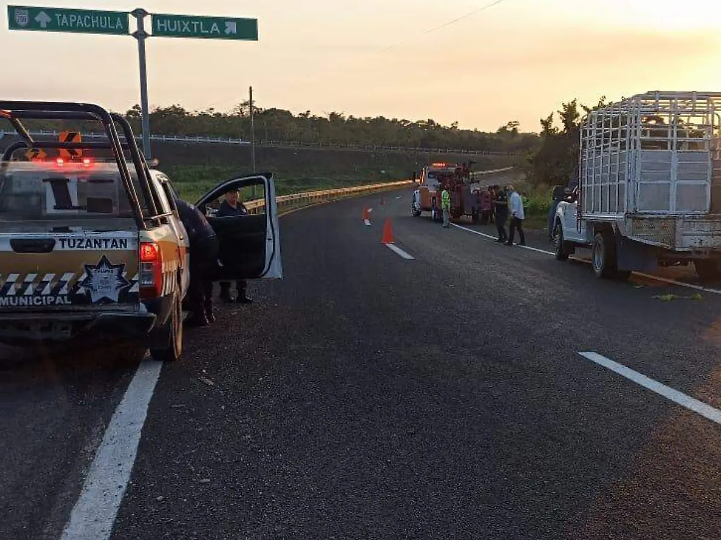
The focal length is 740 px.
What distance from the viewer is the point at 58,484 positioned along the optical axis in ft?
13.8

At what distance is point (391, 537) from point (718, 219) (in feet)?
31.9

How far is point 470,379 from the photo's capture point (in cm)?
620

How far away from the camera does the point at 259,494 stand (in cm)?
400

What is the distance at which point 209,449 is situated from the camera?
469 cm

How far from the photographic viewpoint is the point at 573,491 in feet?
12.9

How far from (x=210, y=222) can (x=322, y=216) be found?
2433 centimetres

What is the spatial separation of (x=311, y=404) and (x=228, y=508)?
177 centimetres

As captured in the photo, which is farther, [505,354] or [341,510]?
[505,354]

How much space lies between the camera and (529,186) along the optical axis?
57.2m

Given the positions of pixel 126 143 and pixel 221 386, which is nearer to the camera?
pixel 221 386

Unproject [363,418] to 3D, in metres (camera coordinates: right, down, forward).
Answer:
(0.03, 1.04, 5.23)

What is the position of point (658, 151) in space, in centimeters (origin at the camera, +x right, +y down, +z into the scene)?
(492, -196, 1198)

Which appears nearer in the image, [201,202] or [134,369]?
[134,369]

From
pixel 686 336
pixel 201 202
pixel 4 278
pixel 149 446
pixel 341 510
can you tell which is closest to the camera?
pixel 341 510

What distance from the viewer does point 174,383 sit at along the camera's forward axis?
6259 mm

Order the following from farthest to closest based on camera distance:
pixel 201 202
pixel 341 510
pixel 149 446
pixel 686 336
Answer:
pixel 201 202, pixel 686 336, pixel 149 446, pixel 341 510

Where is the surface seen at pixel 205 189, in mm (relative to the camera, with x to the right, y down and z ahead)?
(-12034, -6300, 58348)

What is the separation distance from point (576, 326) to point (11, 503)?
20.5ft

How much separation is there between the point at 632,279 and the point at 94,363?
9.36 m

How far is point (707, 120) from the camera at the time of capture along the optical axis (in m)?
12.4

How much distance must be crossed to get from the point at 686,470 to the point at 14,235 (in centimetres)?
511

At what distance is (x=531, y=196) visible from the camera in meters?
41.3
